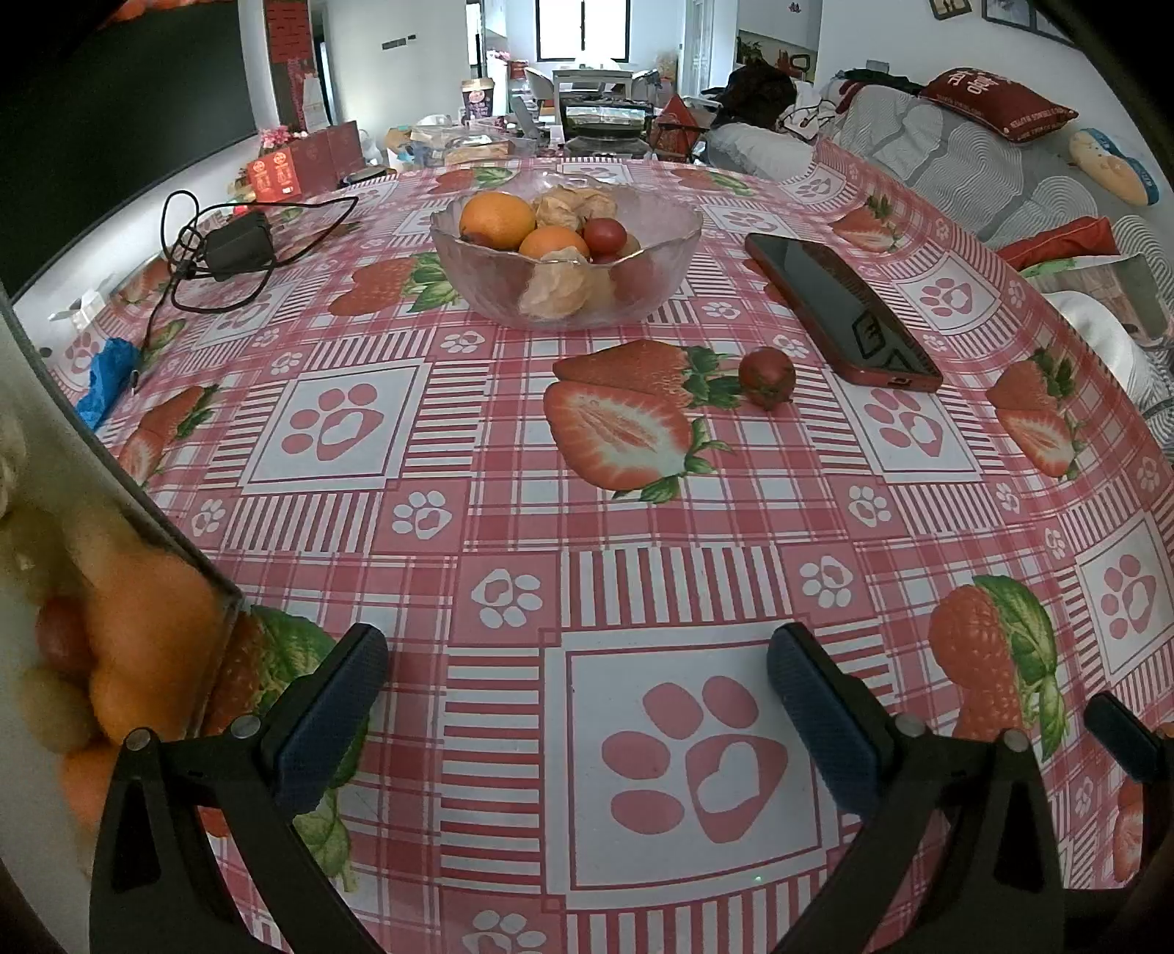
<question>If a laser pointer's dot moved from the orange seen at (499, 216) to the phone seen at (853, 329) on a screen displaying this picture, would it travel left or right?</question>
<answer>Right</answer>
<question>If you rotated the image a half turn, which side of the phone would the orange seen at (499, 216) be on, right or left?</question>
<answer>Right</answer>
